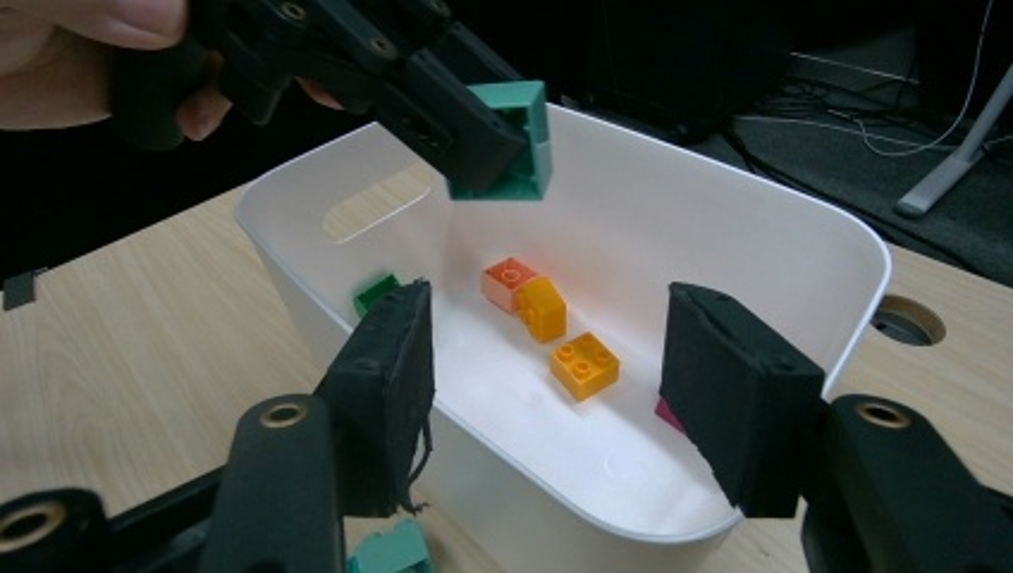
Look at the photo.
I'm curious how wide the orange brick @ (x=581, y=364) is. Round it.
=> 0.04 m
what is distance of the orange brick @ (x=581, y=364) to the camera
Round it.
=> 0.32 m
